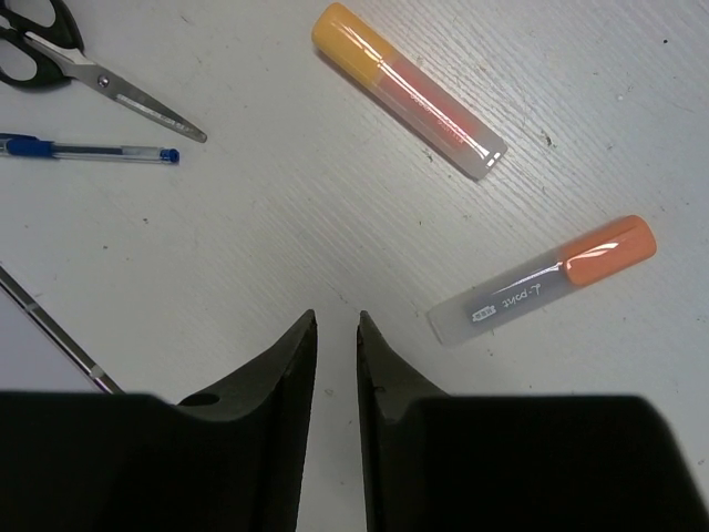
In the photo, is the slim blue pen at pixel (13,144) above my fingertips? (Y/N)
Y

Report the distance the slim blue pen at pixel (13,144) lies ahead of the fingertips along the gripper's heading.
150 millimeters

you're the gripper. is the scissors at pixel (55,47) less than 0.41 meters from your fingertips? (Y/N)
Y

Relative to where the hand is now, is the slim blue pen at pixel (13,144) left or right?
Left

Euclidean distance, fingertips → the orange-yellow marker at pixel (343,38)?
152 millimeters

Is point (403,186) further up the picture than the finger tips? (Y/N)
Y

